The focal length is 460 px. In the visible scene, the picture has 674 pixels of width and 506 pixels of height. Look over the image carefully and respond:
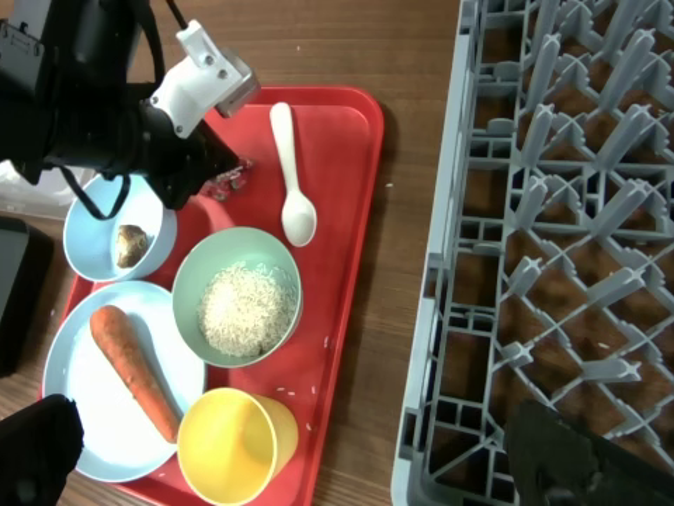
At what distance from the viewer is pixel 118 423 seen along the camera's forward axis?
16.30 inches

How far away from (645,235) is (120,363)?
43.7 cm

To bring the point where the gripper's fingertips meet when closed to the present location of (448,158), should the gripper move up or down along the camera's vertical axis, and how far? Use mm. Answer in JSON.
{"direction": "up", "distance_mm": 97}

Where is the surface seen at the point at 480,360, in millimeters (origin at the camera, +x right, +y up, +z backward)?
(108, -81, -358)

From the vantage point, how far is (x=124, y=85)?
292 mm

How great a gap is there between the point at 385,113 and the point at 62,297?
39.5 centimetres

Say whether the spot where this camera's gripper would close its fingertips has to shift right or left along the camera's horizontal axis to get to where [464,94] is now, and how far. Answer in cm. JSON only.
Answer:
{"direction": "right", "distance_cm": 9.6}

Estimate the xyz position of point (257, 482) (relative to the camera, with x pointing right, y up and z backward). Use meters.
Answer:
(-0.060, -0.174, -0.340)

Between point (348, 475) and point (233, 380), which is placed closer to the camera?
point (348, 475)

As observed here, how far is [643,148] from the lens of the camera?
1.196ft

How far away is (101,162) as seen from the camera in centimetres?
30.0

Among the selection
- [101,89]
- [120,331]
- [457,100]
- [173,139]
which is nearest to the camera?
[101,89]

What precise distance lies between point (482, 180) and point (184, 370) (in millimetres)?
313

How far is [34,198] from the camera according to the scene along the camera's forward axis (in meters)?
0.499

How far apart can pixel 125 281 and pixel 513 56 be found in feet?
1.358

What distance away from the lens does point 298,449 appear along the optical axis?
37.2 centimetres

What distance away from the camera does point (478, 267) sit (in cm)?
37.7

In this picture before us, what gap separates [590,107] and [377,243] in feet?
0.657

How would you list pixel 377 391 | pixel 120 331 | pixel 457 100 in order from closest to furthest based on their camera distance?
1. pixel 457 100
2. pixel 377 391
3. pixel 120 331

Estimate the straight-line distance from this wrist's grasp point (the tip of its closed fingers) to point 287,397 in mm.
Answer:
307

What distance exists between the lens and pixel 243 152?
0.463 m

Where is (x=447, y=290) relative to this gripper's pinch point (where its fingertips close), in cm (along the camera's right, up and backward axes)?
(9.1, 0.7, -25.5)

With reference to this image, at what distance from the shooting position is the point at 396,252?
401mm

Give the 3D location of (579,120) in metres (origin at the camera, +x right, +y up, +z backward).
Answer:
(0.186, 0.103, -0.370)

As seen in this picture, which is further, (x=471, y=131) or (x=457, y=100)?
(x=471, y=131)

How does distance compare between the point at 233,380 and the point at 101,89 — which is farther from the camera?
the point at 233,380

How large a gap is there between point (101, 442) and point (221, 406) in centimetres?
16.4
